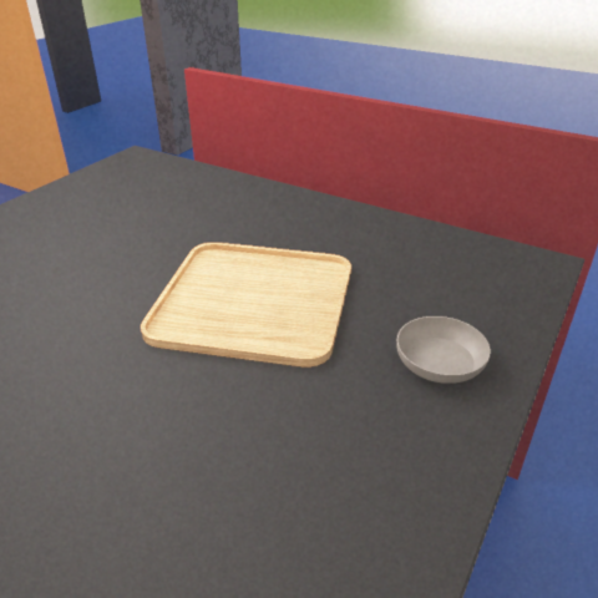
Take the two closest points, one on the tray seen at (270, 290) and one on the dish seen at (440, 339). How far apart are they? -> Approx. 0.071 m.
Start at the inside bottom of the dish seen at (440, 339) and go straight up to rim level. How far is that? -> Approx. 0.022 m.
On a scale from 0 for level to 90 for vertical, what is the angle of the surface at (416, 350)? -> Approx. 1 degree.
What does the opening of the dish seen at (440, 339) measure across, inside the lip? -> Approx. 0.097 m.
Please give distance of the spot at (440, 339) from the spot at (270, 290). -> Approx. 0.223 m.
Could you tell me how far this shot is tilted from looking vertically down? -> Approx. 55 degrees.
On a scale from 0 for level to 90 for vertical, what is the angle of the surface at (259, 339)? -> Approx. 0 degrees.
